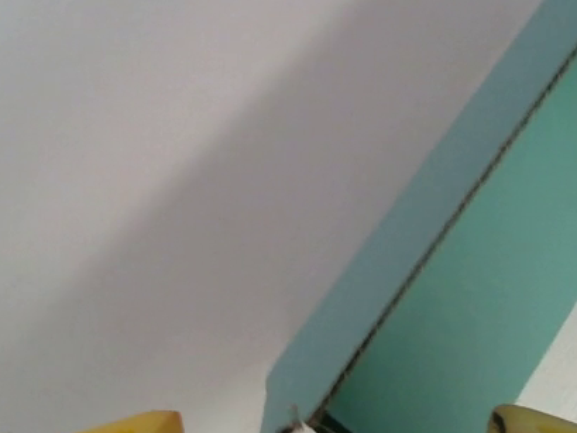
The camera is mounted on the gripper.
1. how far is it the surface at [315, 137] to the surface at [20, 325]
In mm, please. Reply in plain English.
Close to 150 mm.
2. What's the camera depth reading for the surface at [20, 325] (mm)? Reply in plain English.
I'd say 241 mm.
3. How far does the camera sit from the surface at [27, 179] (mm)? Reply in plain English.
255 mm from the camera.
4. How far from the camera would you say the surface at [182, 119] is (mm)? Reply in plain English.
The surface at [182, 119] sits about 256 mm away.
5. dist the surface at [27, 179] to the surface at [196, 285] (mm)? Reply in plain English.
roughly 92 mm
